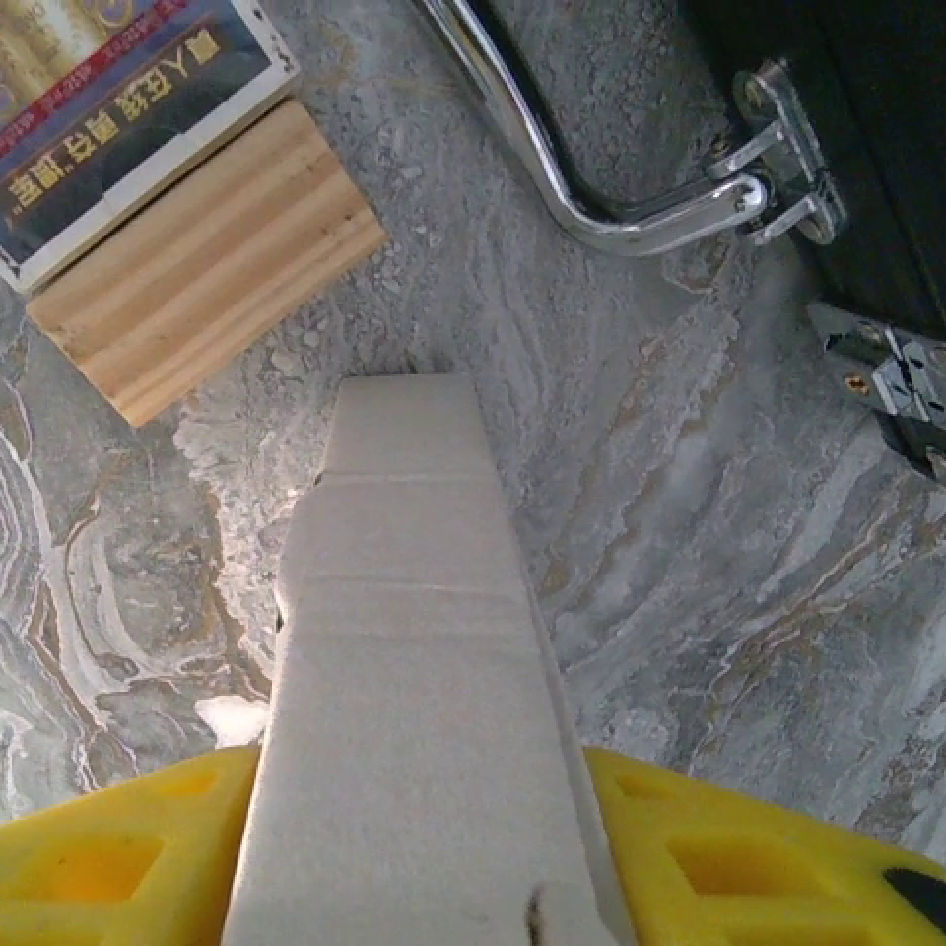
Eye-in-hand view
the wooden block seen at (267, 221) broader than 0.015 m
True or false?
true
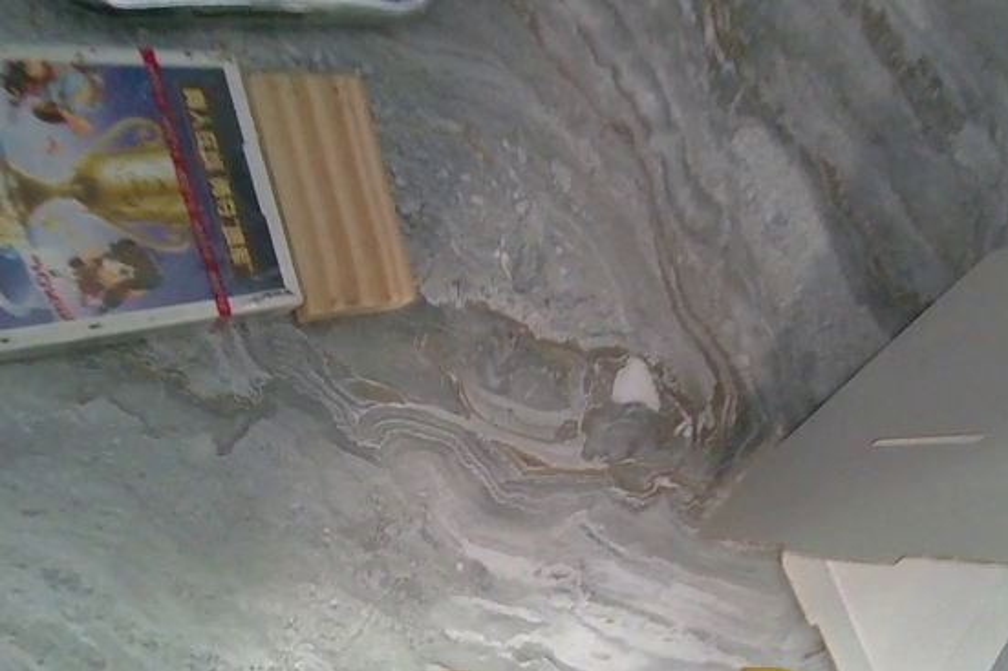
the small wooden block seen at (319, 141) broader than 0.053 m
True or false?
false
